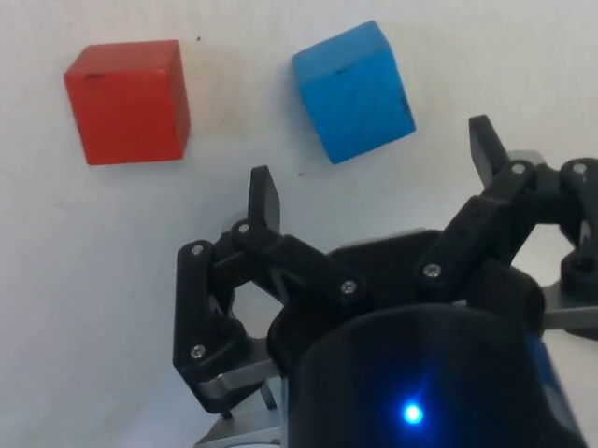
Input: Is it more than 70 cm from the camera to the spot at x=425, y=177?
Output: no
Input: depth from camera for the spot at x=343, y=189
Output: 37.2 cm
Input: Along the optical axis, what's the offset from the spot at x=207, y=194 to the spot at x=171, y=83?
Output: -8.6 cm
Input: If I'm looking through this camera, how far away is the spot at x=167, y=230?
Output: 38.1 cm
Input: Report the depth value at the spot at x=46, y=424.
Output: 48.2 cm
